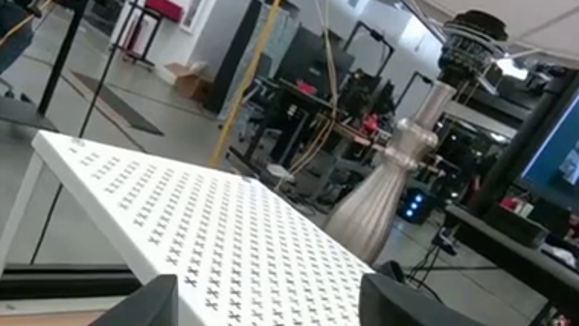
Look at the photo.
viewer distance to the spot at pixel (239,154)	4.75 m
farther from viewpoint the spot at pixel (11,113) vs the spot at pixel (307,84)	The spot at pixel (307,84)
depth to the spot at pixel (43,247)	1.92 m
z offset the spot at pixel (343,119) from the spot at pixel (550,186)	3.83 m
